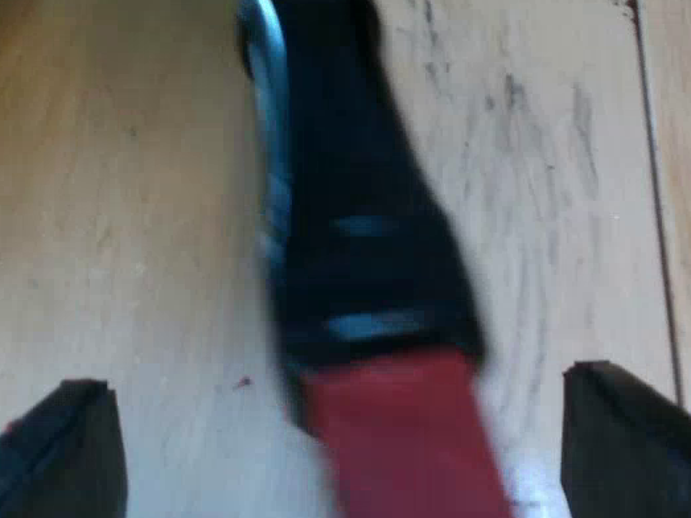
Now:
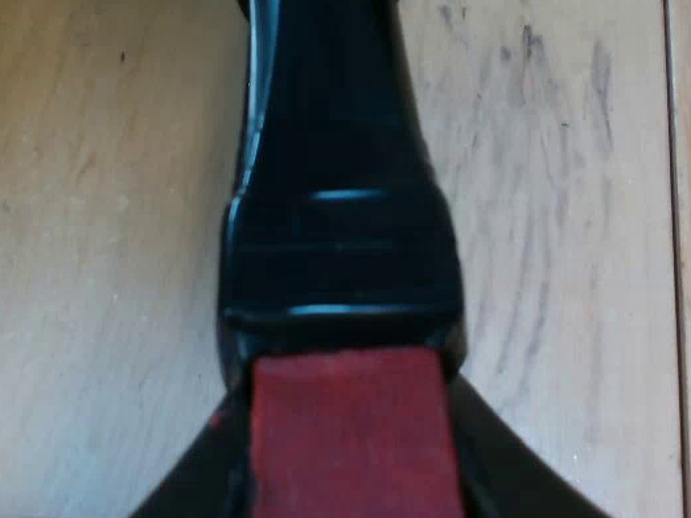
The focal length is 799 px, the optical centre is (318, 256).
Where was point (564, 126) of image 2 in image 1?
[550, 168]
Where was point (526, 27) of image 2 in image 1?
[508, 76]
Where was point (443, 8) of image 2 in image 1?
[428, 64]
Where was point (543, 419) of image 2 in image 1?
[548, 453]
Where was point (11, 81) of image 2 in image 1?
[30, 162]
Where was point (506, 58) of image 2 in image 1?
[491, 108]
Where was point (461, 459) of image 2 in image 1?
on the gripper
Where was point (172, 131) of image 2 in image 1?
[182, 199]
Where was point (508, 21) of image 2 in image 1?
[490, 73]
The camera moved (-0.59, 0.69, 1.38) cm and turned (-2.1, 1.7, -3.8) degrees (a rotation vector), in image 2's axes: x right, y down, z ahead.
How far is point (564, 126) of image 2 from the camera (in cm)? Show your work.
Match in image 1: (550, 168)
Lens distortion: small
Without the rotation = (550, 168) rotated by (2.1, -1.7, 3.8) degrees = (532, 154)
Disparity in x = 532 - 564 = -32 px
Pixels from centre = 532 - 318 = 214 px
Depth = (focal length × move right - pixels from centre × move ahead) / disparity = (799 × (-0.59) - 214 × 1.38) / (-32) = (-471.41 - 295.32) / (-32) = -766.73 / (-32) = 24.0 cm
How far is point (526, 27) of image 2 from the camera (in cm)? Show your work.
Match in image 1: (508, 76)
Lens distortion: small
Without the rotation = (508, 76) rotated by (2.1, -1.7, 3.8) degrees = (497, 59)
Disparity in y = 59 - 27 = 32 px
Pixels from centre = 59 - 256 = -197 px
Depth = (focal length × move down - pixels from centre × move ahead) / disparity = (799 × 0.69 - (-197) × 1.38) / 32 = (551.31 - (-271.86)) / 32 = 823.17 / 32 = 25.7 cm
